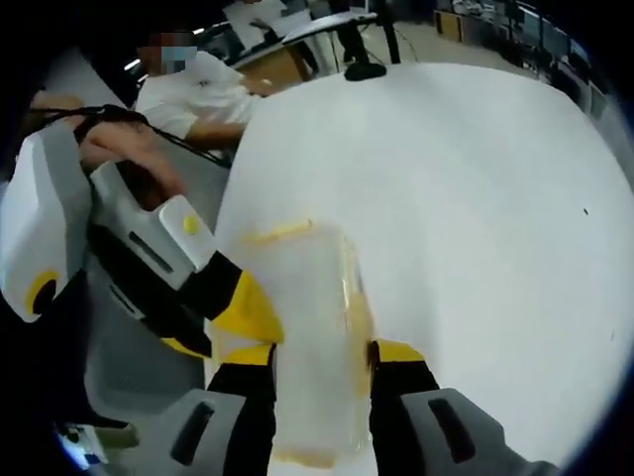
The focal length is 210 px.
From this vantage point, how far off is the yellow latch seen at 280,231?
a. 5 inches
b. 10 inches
b
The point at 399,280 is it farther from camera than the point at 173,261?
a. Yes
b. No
a
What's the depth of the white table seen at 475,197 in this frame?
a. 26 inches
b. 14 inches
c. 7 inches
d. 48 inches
c
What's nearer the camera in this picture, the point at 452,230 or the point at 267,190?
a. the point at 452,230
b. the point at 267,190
a
